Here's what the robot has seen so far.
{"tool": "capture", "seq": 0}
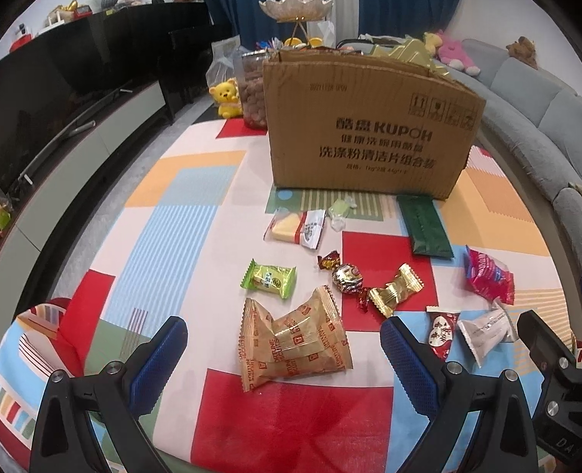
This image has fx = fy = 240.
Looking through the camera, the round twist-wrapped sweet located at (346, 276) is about 0.19 meters away.
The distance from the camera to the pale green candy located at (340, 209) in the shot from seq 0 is 0.25 meters.
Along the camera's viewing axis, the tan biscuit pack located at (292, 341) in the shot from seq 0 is 0.14 meters out.
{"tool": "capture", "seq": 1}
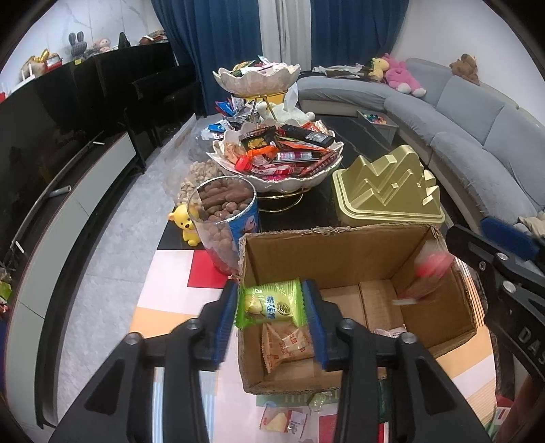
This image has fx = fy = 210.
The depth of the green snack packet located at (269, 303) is 0.11 meters.
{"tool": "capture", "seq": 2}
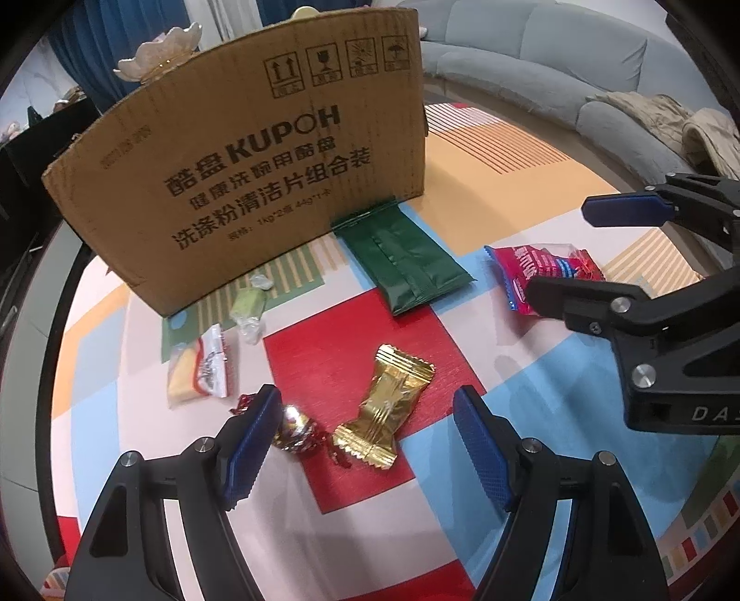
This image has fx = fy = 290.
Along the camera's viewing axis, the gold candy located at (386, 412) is 0.12 meters out.
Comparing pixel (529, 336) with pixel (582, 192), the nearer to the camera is pixel (529, 336).
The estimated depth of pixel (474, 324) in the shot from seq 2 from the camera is 0.15 meters.
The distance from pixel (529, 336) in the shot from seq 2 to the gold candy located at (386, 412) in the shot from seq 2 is 0.09 meters.
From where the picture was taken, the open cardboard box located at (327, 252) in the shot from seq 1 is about 0.23 meters away.
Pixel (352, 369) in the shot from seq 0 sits 0.16 meters from the camera.
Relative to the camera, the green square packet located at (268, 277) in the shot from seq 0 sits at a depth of 0.20 meters.
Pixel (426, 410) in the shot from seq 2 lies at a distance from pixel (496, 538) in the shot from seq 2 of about 0.07 meters.
